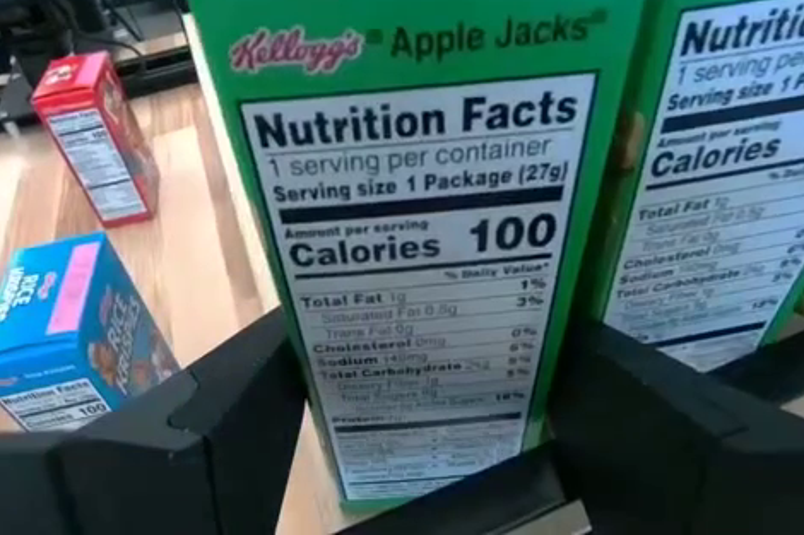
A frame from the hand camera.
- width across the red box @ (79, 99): 64 mm
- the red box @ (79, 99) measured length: 138 mm
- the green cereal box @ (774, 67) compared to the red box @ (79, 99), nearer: The green cereal box
